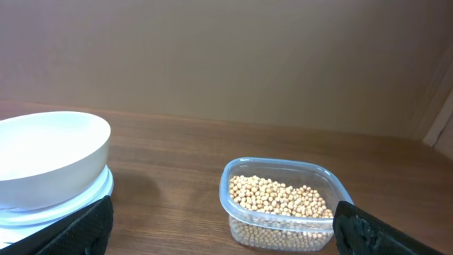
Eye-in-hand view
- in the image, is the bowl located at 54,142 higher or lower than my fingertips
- higher
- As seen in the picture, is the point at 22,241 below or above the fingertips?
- below
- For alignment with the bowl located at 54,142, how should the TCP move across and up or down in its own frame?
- 269 millimeters to the left, 99 millimeters down
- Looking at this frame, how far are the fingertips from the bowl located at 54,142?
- 375 millimeters
